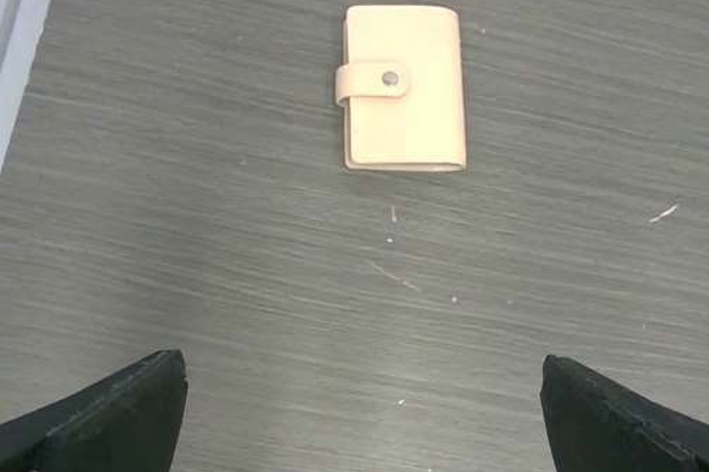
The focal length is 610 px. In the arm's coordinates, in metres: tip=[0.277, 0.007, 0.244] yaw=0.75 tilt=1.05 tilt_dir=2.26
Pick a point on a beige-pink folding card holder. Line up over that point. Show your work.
Beige-pink folding card holder: at (399, 76)
Going straight down, the gripper lands at: (325, 382)
Offset right in the picture ~ 0.042 m
Offset up in the picture ~ 0.188 m
Picture right, in the arm's axes = (cos(yaw), sin(yaw)) = (cos(0.75), sin(0.75)) = (0.732, 0.682)
Picture up, in the arm's axes = (-sin(yaw), cos(yaw)) = (-0.682, 0.732)
Move = offset right * picture right + offset up * picture up = 0.042 * (0.732, 0.682) + 0.188 * (-0.682, 0.732) = (-0.097, 0.166) m
New position = tip + move = (0.277, 0.007) + (-0.097, 0.166) = (0.180, 0.173) m
Length of the move = sqrt((-0.097)**2 + 0.166**2) = 0.192 m
Already lined up (within 0.02 m)? 0.192 >= 0.02, so no
